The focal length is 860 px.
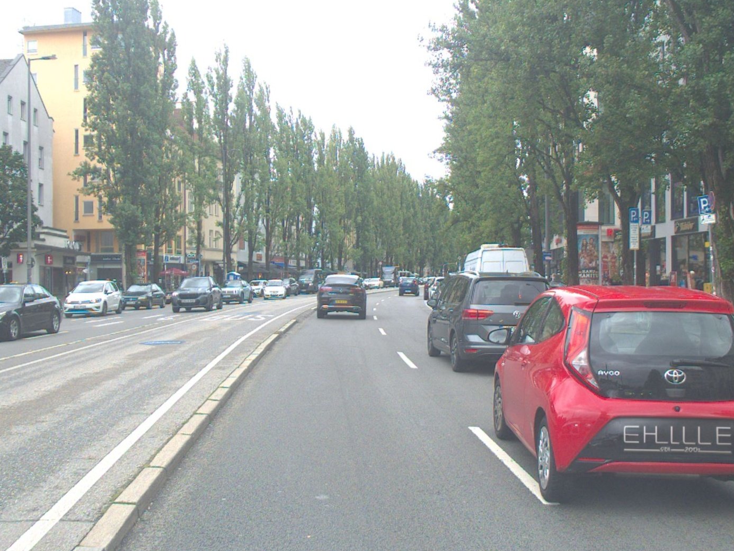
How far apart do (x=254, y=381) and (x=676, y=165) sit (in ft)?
50.2

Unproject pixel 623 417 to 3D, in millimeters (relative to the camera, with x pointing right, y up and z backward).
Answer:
(1635, -862, -5520)

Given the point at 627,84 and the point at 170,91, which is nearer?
the point at 627,84

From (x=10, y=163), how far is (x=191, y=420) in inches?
2366

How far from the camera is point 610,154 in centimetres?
2340

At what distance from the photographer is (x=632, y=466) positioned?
591 centimetres

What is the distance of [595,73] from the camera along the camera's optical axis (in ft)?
68.8

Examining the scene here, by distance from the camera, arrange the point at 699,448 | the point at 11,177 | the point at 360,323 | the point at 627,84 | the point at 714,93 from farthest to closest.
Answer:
the point at 11,177
the point at 360,323
the point at 627,84
the point at 714,93
the point at 699,448

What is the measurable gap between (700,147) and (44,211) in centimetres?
6834

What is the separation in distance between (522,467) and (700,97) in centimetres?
1584

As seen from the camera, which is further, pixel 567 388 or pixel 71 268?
pixel 71 268

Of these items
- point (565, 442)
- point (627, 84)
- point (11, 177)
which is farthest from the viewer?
point (11, 177)

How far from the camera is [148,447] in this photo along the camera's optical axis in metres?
6.97

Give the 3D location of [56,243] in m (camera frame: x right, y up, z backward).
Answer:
(-26.51, 2.58, -72.24)

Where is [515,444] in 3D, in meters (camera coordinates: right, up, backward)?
(1.37, -1.49, -7.99)

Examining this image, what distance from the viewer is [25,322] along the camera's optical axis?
22.8m

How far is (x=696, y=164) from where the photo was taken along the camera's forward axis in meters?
22.9

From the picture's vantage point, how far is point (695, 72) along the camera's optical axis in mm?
23155

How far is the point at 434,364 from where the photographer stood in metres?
15.4

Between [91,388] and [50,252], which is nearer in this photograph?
[91,388]

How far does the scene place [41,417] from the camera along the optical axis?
8423 millimetres

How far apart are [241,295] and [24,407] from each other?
46511 mm

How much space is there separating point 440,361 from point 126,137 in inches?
2133
